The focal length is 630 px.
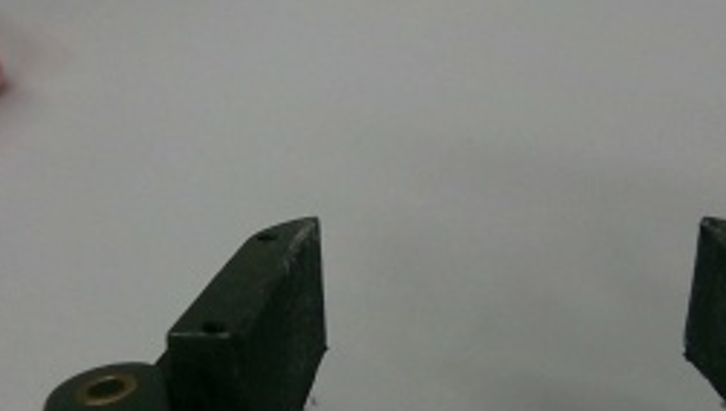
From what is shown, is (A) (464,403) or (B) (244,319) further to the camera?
(A) (464,403)

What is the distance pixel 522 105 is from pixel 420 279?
66mm

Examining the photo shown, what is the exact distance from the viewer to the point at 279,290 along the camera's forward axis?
80 millimetres

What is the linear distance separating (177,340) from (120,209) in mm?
113

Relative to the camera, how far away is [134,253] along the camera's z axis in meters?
0.162

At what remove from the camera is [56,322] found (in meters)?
0.152

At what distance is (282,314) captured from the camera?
8.1cm

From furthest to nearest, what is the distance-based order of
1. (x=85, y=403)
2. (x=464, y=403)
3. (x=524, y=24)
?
(x=524, y=24), (x=464, y=403), (x=85, y=403)

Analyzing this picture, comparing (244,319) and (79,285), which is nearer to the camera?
(244,319)

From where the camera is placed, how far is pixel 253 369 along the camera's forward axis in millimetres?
71

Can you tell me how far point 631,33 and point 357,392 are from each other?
145mm

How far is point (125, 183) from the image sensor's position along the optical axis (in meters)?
0.178

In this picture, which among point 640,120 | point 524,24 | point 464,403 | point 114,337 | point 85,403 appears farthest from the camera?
point 524,24

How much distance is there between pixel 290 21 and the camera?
0.216m

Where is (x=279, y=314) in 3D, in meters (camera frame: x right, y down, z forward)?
(-0.010, 0.013, 0.079)

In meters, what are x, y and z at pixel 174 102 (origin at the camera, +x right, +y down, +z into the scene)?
(-0.055, -0.030, 0.197)

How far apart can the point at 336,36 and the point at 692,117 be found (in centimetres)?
11.4

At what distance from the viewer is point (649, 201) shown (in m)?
0.153

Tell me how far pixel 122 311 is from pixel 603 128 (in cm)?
13.2

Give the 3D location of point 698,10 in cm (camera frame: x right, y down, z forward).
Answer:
(11.3, -6.7, 20.0)

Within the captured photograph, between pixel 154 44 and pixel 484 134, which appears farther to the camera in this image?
pixel 154 44

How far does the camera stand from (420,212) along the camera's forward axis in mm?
159

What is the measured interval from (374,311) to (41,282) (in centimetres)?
8.0
